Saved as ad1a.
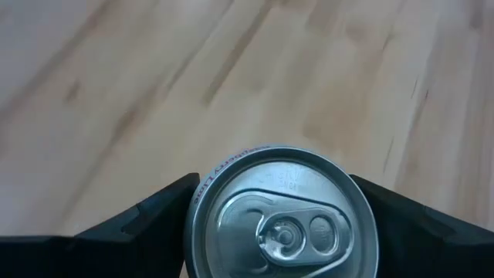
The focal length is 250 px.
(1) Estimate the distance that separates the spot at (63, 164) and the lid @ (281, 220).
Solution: Approx. 22.2 centimeters.
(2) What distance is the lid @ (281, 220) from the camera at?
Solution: Approx. 8.0 centimeters.
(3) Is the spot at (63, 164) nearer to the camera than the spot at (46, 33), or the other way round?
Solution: The spot at (63, 164).
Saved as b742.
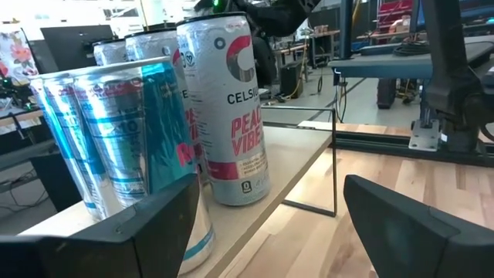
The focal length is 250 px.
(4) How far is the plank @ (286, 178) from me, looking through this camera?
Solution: Approx. 26.3 centimeters.
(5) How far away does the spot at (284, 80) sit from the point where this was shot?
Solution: Approx. 436.3 centimeters.
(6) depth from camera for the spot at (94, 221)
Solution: Approx. 23.8 centimeters.
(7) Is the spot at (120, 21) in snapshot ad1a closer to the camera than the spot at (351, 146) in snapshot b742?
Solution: Yep.
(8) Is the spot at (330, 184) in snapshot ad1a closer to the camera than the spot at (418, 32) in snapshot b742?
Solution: Yep.
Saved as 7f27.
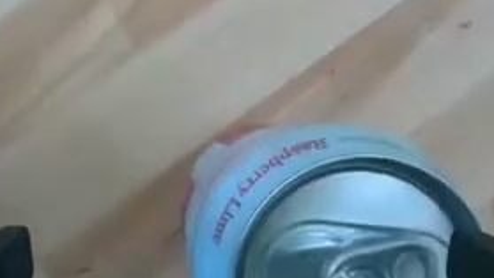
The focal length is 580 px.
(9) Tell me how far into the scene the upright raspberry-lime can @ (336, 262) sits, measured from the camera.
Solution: Approx. 12.6 centimeters.
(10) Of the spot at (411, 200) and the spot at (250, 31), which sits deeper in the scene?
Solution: The spot at (250, 31).
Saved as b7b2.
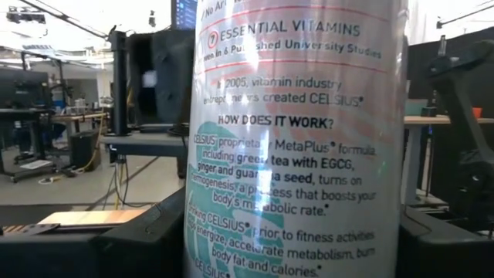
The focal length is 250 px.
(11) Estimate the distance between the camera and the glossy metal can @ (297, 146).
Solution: Approx. 4.7 centimeters.
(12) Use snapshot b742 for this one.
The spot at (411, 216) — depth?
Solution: Approx. 6.8 centimeters.
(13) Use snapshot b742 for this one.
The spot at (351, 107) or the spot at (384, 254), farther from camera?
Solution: The spot at (351, 107).
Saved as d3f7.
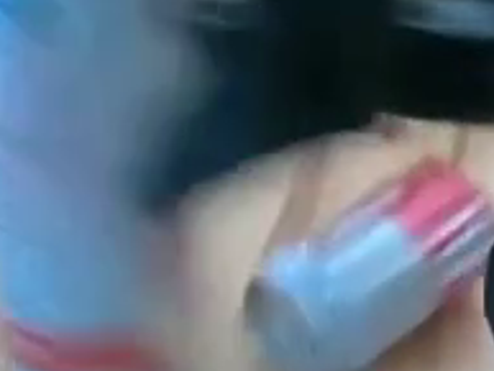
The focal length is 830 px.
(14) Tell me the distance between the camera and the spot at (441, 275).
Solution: Approx. 39.8 centimeters.
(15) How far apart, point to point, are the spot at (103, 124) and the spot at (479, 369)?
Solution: Approx. 31.3 centimeters.
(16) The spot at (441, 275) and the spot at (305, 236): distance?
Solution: Approx. 10.6 centimeters.
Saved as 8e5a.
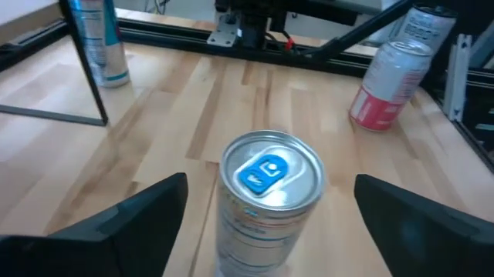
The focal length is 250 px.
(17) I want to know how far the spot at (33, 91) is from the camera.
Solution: Approx. 35.4 centimeters.
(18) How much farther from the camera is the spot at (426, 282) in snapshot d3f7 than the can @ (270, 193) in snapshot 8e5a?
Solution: 28.2 centimeters.
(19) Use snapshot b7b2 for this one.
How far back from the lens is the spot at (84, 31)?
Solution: Approx. 445.4 centimeters.
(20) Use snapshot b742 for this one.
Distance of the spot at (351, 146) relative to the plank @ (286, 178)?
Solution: Approx. 40.2 centimeters.
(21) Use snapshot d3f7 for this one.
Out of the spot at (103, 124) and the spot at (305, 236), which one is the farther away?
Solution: The spot at (305, 236).
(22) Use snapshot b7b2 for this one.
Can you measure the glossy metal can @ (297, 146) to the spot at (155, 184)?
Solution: Approx. 350.2 centimeters.
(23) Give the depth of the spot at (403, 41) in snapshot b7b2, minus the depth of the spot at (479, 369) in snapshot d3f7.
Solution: -36.3 centimeters.
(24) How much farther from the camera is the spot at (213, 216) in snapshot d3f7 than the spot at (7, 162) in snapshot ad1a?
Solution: 28.4 centimeters.
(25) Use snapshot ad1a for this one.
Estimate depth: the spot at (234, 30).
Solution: Approx. 27.4 centimeters.
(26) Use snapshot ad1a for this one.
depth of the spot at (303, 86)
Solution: Approx. 24.8 centimeters.
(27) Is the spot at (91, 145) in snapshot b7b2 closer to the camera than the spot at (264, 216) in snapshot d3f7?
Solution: Nope.
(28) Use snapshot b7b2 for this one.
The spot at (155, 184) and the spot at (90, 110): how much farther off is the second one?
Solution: Approx. 120.7 centimeters.
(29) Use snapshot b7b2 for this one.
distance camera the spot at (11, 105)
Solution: Approx. 338.0 centimeters.
